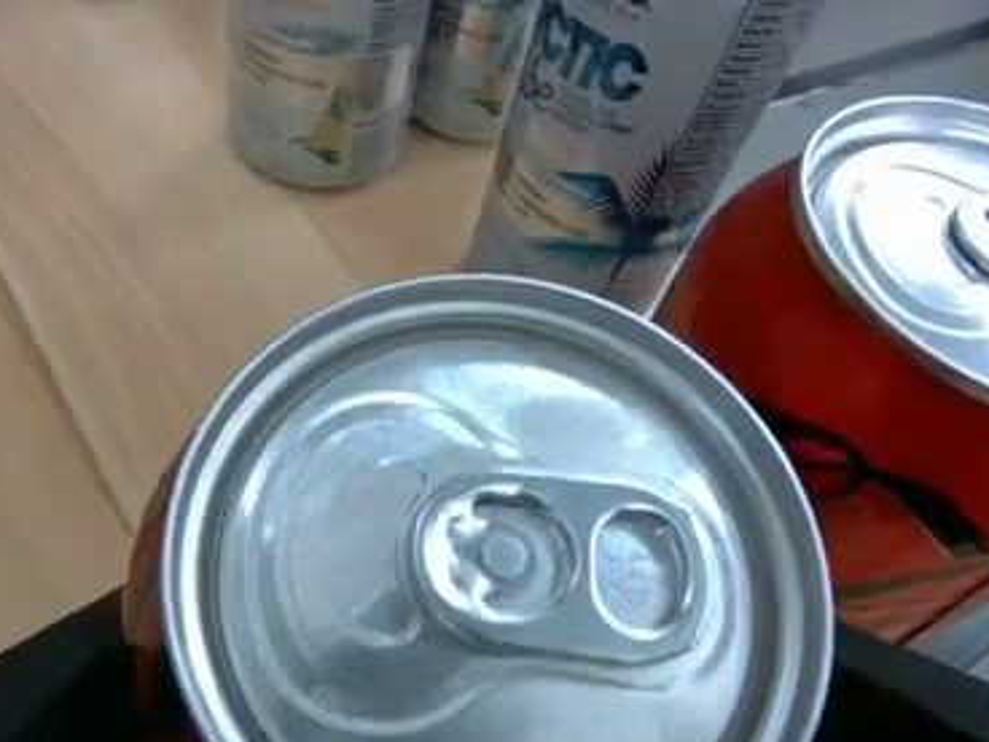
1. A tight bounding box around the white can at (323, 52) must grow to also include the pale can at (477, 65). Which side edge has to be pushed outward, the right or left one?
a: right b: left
a
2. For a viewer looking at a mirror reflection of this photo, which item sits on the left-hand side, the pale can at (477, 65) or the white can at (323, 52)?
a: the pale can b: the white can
a
